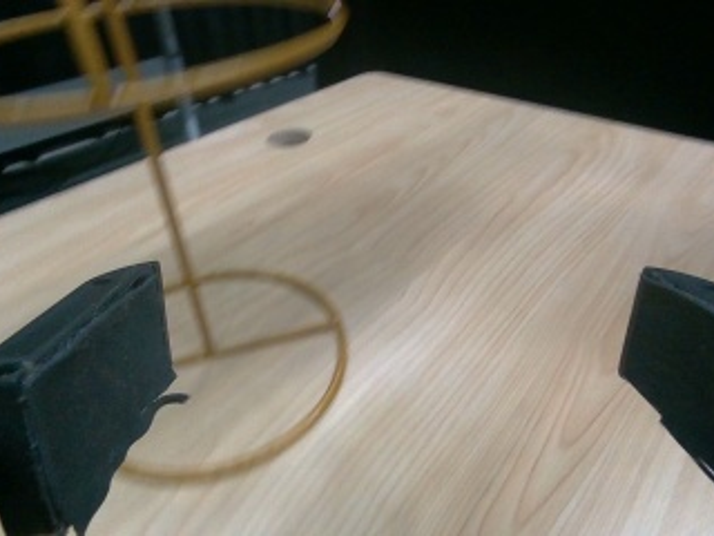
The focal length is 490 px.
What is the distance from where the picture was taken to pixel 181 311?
1.064ft

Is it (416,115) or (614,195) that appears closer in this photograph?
(614,195)

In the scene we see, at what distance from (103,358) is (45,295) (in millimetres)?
330

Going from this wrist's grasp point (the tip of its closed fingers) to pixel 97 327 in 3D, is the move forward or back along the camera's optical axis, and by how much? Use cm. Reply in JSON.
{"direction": "back", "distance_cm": 4.5}

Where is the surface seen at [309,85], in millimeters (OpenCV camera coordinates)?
(-260, -979, 2602)

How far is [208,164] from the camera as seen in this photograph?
0.504 meters

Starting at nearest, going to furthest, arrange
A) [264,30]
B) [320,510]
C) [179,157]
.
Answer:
[320,510]
[179,157]
[264,30]

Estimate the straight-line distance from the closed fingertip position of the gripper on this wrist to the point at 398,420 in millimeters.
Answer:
156

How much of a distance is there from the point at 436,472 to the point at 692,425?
6.55 inches

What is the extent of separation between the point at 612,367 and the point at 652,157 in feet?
0.994

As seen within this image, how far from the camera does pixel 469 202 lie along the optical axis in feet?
1.395

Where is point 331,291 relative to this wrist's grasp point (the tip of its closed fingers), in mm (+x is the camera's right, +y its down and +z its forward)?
(-26, 9, 222)

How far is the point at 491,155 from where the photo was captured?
49.6 centimetres

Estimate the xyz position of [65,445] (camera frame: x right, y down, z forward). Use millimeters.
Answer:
(-38, 23, 62)

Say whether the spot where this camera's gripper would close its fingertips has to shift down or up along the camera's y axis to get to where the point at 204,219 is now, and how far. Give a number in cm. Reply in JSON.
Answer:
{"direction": "up", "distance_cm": 4.9}

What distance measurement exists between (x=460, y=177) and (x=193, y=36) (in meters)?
2.178

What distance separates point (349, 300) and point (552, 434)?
5.80 inches

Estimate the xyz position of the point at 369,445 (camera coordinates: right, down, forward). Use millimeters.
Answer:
(6, 88, 241)

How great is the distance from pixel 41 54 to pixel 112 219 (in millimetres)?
1725

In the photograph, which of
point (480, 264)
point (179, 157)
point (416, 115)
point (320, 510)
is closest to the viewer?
point (320, 510)

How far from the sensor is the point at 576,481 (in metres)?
0.222

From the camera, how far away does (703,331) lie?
75 mm

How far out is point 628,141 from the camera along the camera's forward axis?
0.514 meters

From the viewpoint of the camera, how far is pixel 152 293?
0.277 ft

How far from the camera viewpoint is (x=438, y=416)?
252 millimetres

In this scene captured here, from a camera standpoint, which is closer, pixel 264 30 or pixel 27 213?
pixel 27 213

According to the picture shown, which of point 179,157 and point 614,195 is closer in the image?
point 614,195
